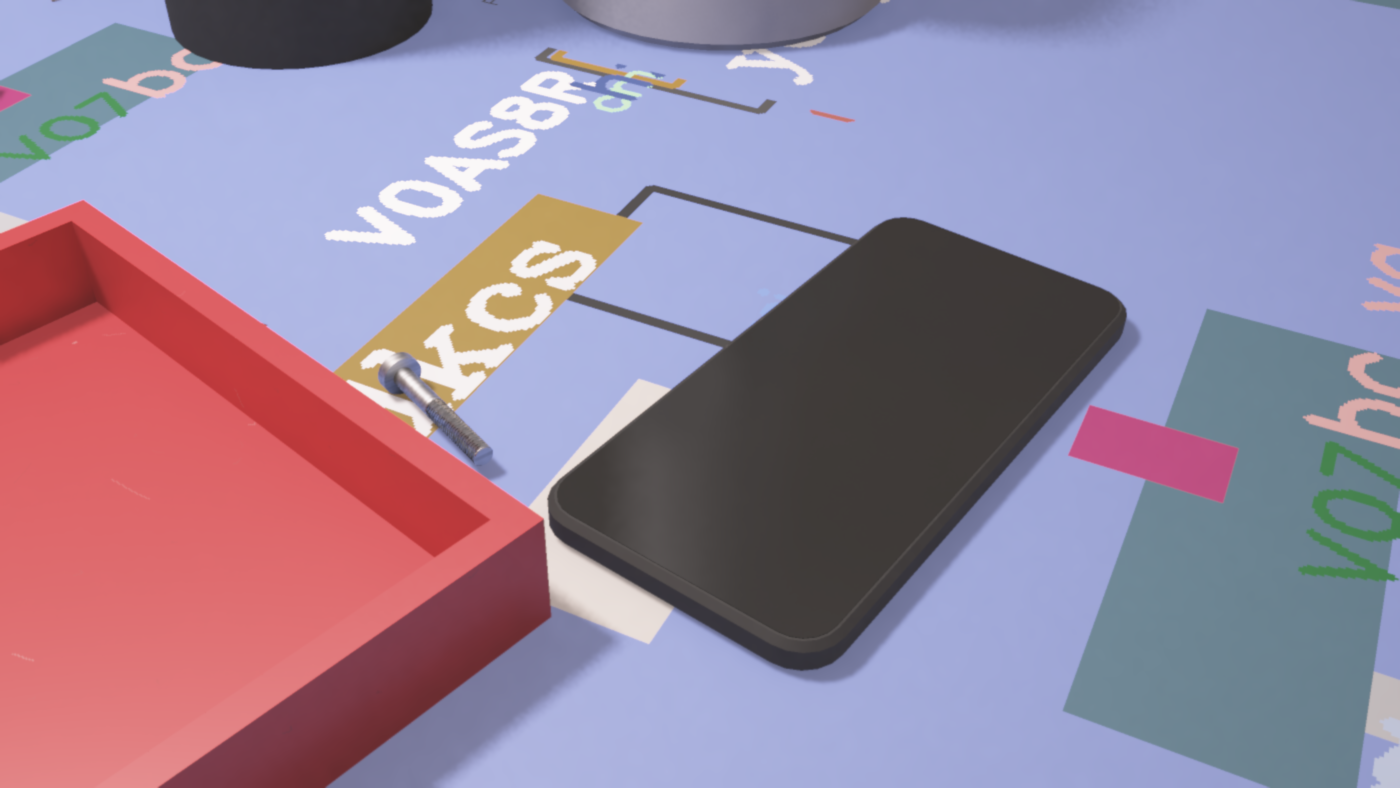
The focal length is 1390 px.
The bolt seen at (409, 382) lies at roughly 12.3 inches from the camera.
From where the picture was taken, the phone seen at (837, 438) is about 11.7 inches away.
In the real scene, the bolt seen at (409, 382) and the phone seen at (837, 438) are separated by 3.8 inches, point to point.
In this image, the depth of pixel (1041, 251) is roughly 14.6 inches.
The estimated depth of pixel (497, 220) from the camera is 14.9 inches.
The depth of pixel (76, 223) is 12.8 inches.
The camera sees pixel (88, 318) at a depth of 13.2 inches.
